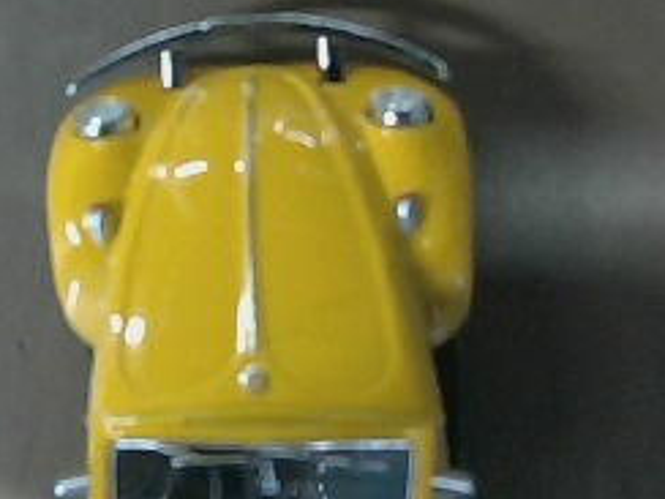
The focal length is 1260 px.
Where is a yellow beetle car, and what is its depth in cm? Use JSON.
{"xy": [257, 205], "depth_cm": 13.1}
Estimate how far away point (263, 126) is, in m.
0.134
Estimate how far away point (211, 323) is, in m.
0.127
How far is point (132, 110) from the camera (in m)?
0.142
